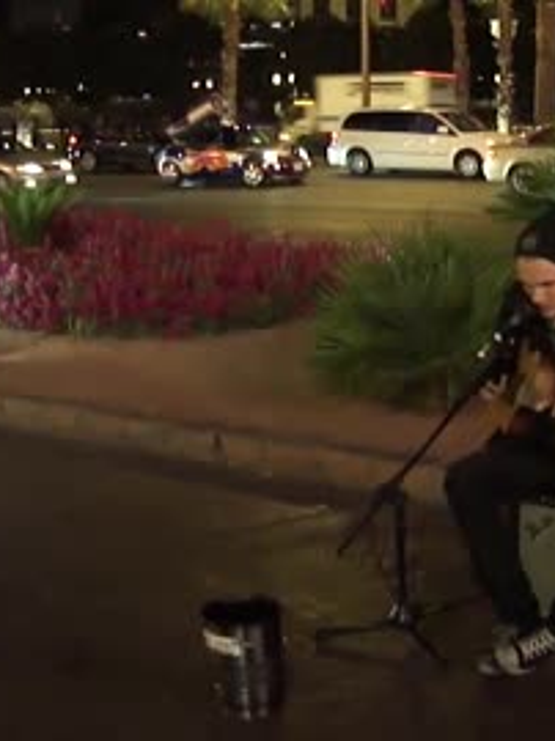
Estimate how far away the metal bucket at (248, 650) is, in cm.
555.1
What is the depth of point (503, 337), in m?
5.984
